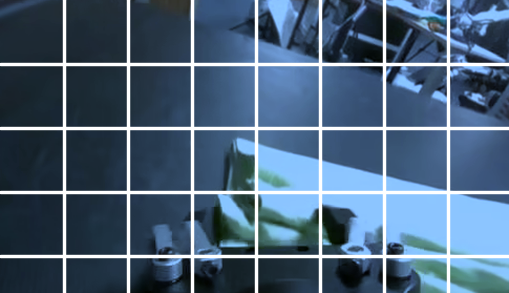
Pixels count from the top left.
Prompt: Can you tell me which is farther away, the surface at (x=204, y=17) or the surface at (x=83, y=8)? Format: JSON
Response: {"answer": "surface at (x=204, y=17)"}

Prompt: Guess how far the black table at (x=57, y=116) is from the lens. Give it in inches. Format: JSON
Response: {"answer_in": 10.4}

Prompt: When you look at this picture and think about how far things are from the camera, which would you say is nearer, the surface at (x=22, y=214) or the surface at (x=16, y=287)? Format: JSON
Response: {"answer": "surface at (x=16, y=287)"}

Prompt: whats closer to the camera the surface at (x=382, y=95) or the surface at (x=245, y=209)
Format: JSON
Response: {"answer": "surface at (x=245, y=209)"}

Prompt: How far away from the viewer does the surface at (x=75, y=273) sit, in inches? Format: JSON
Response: {"answer_in": 6.8}

